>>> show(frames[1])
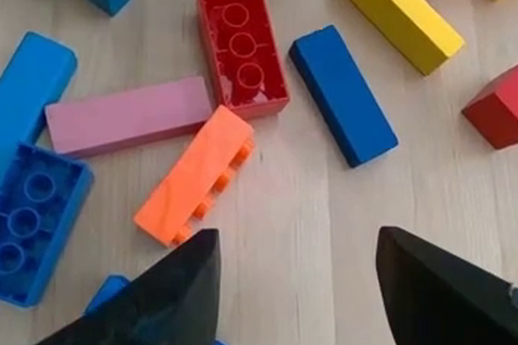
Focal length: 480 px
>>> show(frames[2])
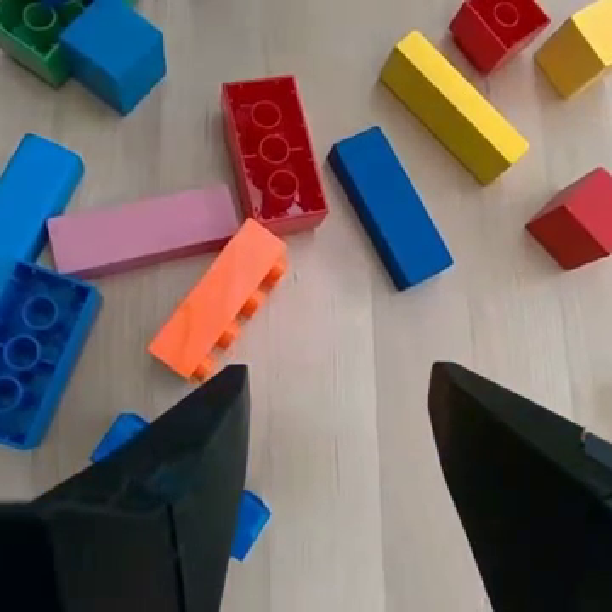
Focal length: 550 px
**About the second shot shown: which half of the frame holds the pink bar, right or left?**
left

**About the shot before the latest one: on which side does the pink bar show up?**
left

